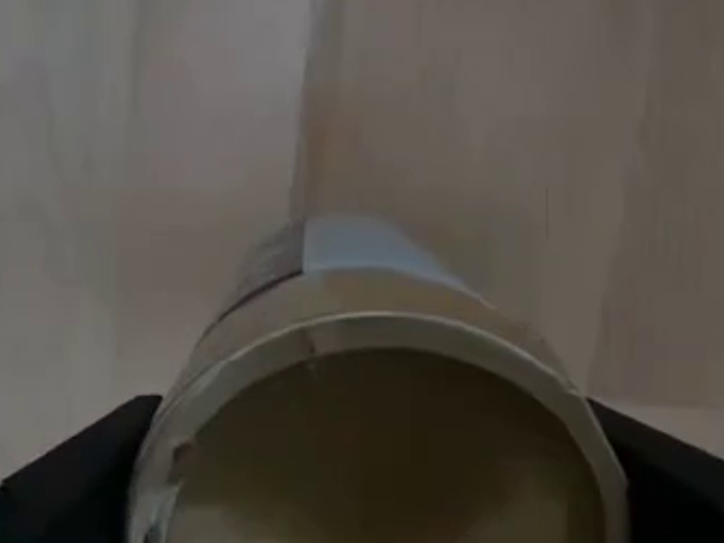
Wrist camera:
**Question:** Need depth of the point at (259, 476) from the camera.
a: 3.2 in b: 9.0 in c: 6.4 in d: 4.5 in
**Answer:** a

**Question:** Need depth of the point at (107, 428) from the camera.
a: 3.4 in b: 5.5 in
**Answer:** a

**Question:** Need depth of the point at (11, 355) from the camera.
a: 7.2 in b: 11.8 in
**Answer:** a

